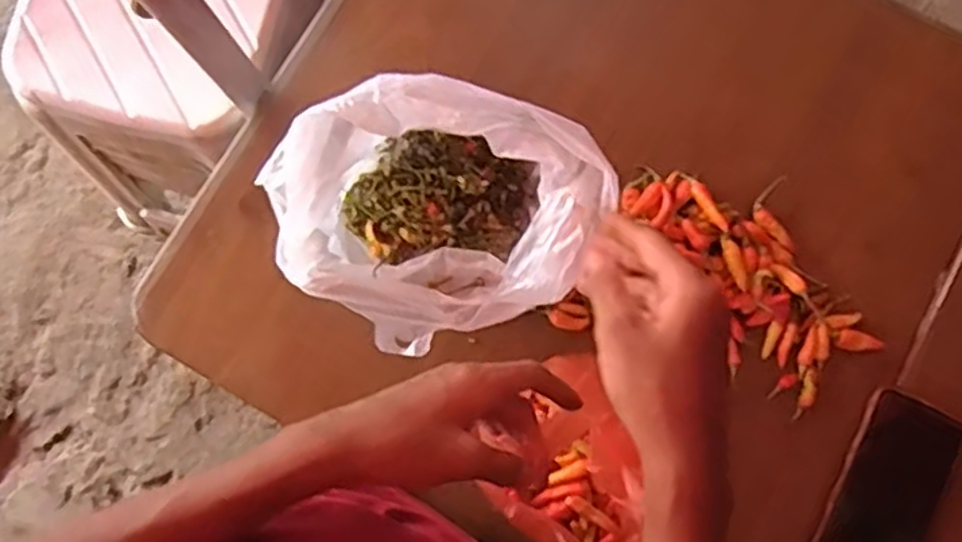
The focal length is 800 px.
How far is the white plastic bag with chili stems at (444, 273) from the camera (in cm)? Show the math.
Opposite edges: (254, 182), (618, 182)
True size ≈ 29.5 cm
Size in the image = 618 − 254 = 364 px
Depth = focal length × true size ÷ size in the image = 800 × 29.5 ÷ 364 = 64.8 cm
